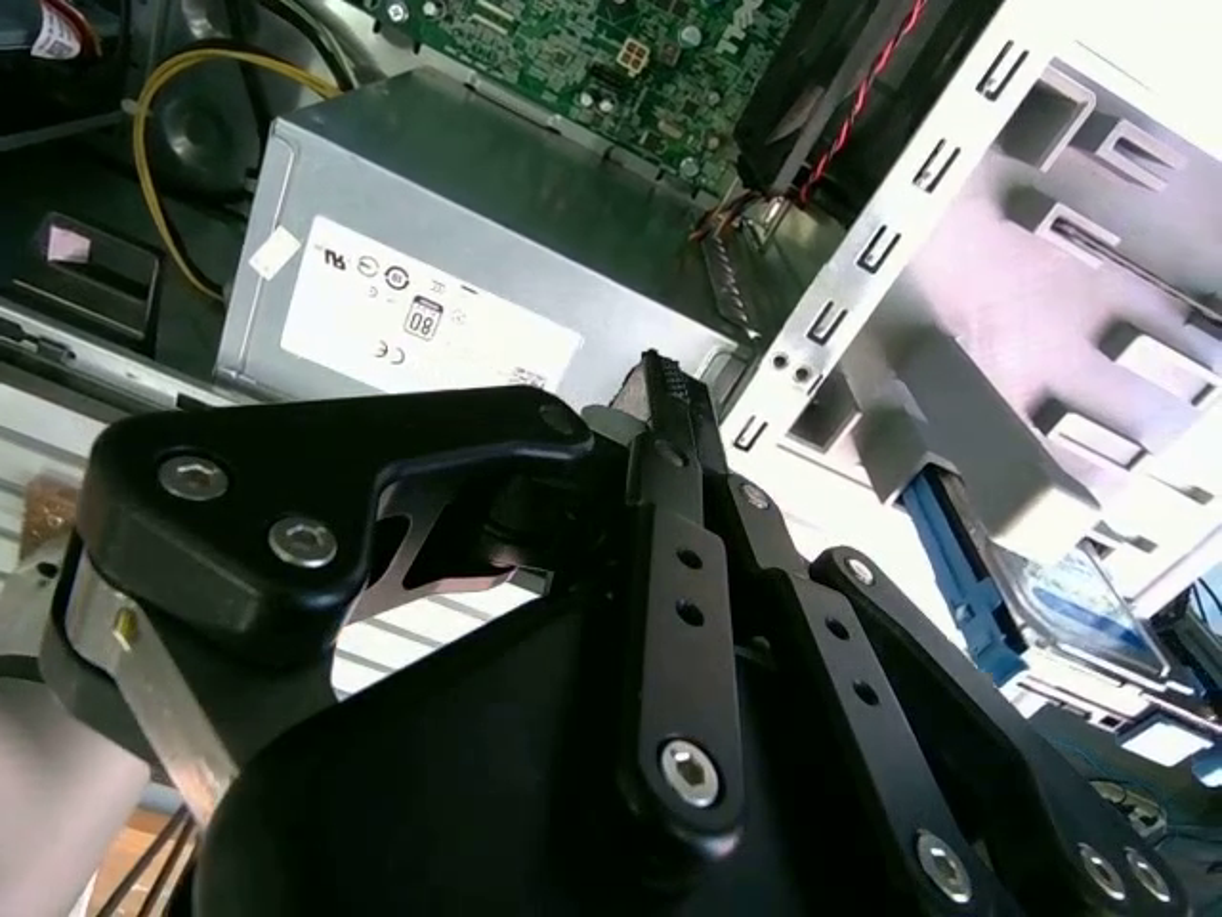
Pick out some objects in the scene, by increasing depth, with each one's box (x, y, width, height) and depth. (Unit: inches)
- yellow cable: [134, 48, 206, 254]; 10.7 in
- green circuit board: [390, 0, 410, 195]; 12.0 in

